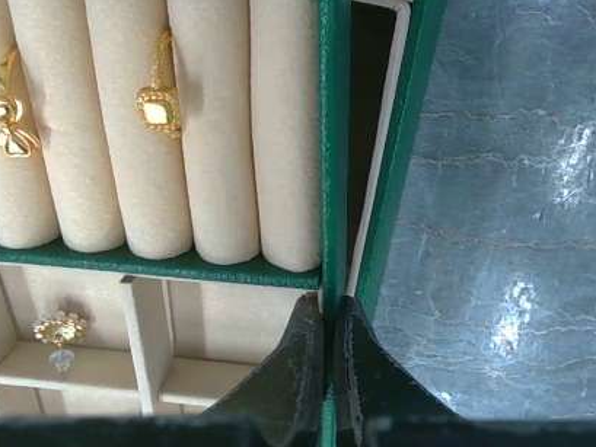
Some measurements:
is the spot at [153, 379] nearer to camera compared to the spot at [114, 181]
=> No
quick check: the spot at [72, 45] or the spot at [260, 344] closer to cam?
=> It's the spot at [72, 45].
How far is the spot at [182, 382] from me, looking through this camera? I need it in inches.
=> I'd say 6.2 in.
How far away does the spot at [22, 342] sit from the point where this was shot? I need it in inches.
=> Somewhere near 6.9 in.
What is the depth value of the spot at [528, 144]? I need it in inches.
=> The spot at [528, 144] sits about 7.5 in away.
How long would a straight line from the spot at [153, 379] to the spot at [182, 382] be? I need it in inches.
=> roughly 0.3 in
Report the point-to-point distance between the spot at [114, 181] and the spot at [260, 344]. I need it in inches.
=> 2.3 in or so.
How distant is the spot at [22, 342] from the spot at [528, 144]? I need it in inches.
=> Around 6.8 in, point to point.
